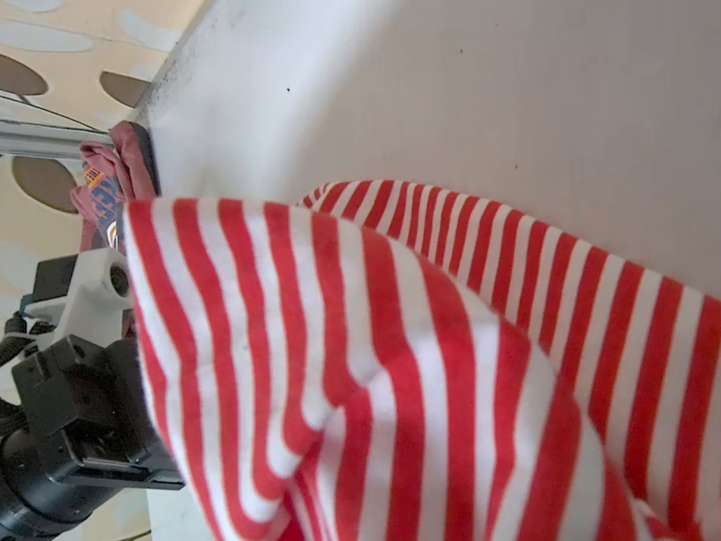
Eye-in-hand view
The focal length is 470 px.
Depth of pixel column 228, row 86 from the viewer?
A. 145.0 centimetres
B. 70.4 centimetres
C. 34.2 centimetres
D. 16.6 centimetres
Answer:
C. 34.2 centimetres
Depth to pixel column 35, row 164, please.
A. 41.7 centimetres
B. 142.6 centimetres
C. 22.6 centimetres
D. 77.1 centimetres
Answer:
D. 77.1 centimetres
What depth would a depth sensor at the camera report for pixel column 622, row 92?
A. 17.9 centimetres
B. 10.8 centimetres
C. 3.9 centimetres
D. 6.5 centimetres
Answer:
B. 10.8 centimetres
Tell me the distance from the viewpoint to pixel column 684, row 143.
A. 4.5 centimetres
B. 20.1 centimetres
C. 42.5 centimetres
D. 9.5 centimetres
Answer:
D. 9.5 centimetres
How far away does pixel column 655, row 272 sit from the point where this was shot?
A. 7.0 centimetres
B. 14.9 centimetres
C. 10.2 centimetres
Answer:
C. 10.2 centimetres
